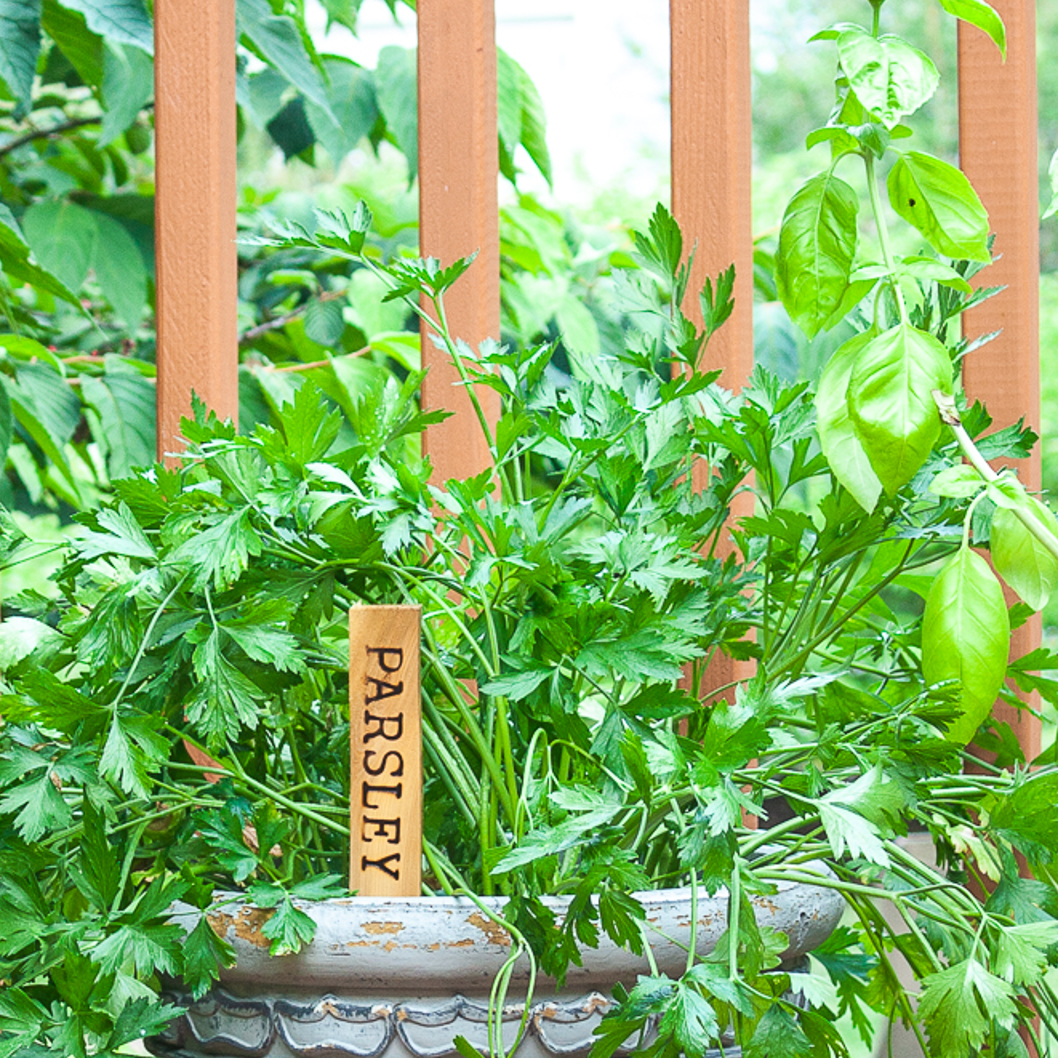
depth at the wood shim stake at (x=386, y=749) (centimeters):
110.8
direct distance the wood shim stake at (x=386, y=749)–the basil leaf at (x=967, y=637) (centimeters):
26.6
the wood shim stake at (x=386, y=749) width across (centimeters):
3.2
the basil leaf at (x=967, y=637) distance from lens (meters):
1.003
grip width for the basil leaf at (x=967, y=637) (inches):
1.3
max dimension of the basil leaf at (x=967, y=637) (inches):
3.1
